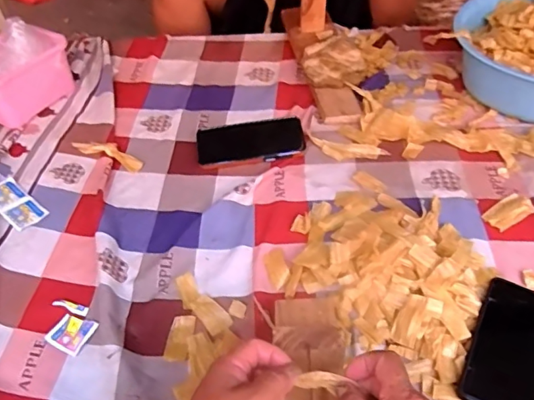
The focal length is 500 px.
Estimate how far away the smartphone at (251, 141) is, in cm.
77.8
